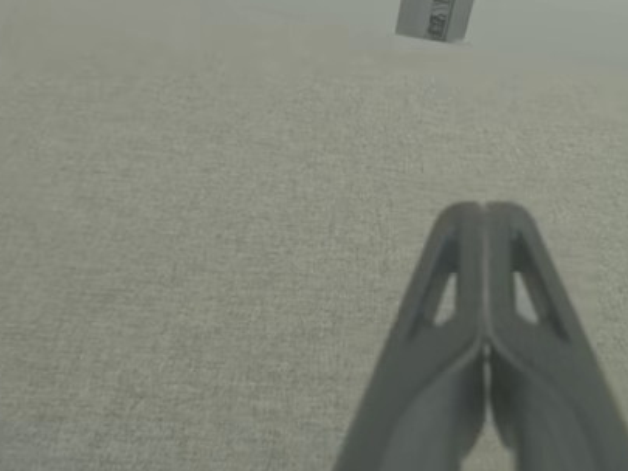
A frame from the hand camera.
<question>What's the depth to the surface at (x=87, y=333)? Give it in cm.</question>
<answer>24.0 centimeters</answer>
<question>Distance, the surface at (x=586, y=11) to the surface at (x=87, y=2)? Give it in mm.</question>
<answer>494 millimeters</answer>
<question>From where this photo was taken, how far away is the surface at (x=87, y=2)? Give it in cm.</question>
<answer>42.5 centimeters</answer>
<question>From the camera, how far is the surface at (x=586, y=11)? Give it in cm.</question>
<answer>71.6 centimeters</answer>
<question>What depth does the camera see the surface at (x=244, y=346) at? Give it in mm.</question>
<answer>240 millimeters</answer>
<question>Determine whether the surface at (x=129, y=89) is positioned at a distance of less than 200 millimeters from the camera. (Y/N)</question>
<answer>N</answer>
